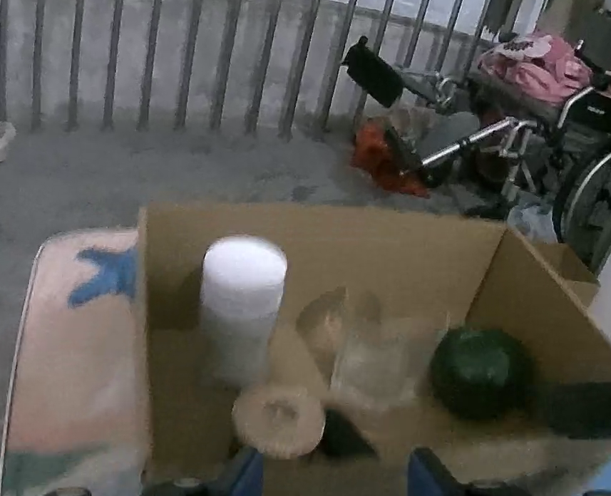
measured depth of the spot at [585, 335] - 35.1 centimeters
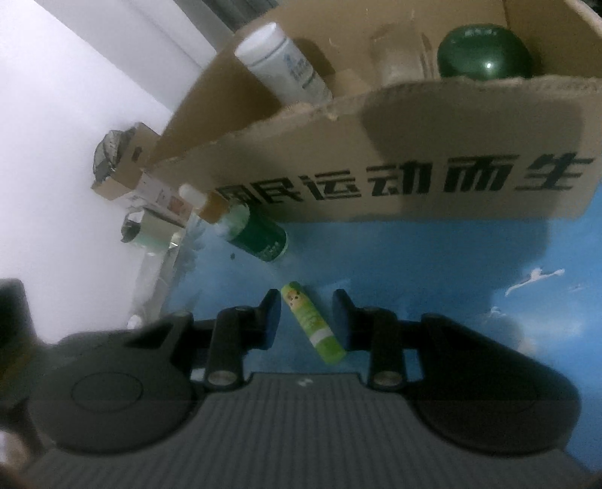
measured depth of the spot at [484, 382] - 5.0 centimeters
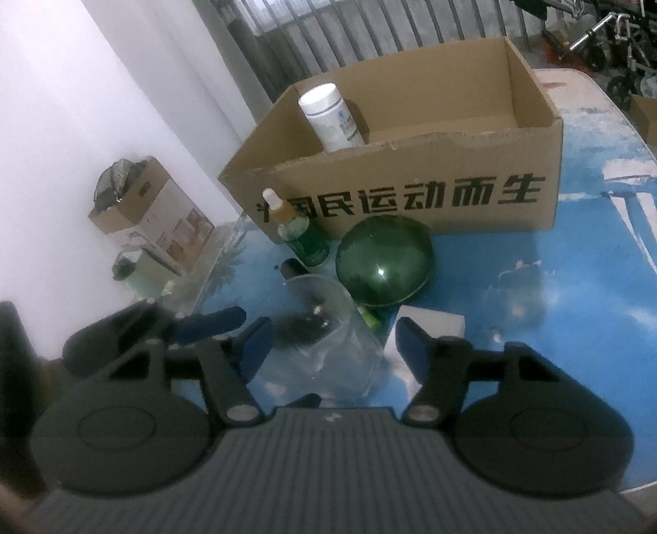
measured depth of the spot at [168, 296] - 140.2 centimeters
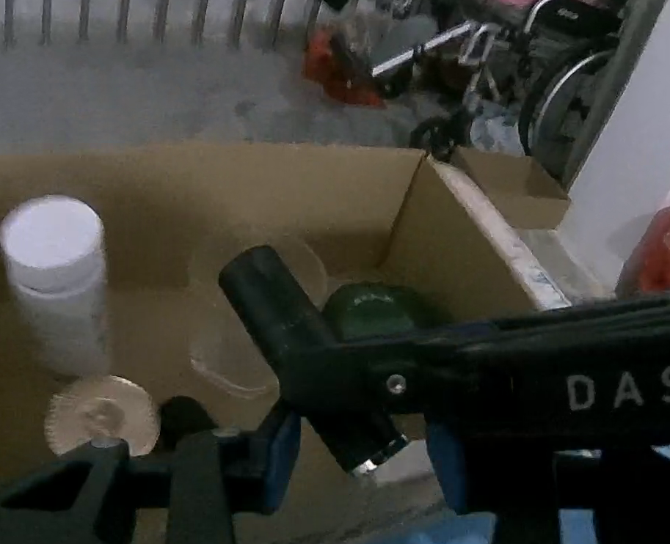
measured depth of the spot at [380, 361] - 10.2 centimeters
